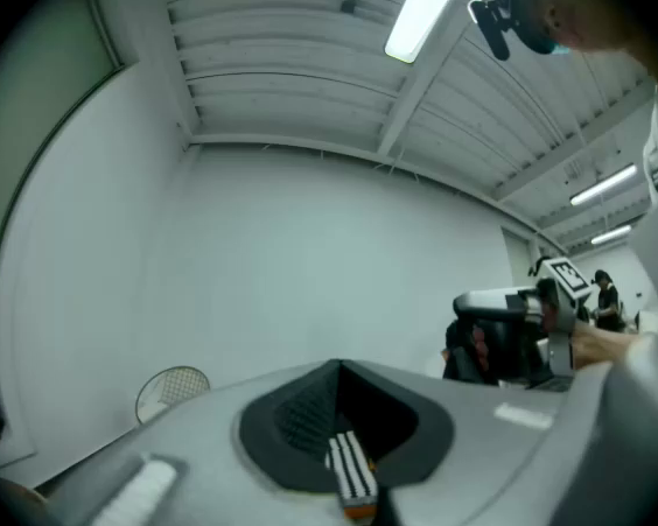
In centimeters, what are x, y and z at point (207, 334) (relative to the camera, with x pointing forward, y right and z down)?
(112.8, -93.9, 53.6)

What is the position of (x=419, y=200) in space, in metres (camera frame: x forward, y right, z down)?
(2.095, 1.170, -0.832)

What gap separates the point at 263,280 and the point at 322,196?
1.031 metres

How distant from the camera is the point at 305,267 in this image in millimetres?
1487

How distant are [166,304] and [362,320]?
1.628m

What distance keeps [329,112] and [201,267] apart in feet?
6.431

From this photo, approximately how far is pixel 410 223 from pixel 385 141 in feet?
3.098

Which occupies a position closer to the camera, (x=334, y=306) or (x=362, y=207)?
(x=334, y=306)

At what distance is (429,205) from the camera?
2118 mm

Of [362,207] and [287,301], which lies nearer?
[287,301]

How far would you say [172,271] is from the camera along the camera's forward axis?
117.4 centimetres

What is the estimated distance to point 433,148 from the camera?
6.123ft

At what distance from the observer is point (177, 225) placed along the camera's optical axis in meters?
1.297

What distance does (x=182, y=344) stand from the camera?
103.6 cm

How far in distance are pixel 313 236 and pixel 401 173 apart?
1614mm

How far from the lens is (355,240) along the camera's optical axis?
1675mm

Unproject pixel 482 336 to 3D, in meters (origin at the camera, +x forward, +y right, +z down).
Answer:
(0.155, 0.179, 0.083)

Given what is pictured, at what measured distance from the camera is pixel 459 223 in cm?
217.7

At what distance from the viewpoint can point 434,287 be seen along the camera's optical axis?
1711mm

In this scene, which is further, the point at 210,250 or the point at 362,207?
the point at 362,207

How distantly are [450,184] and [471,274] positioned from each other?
4.325 feet
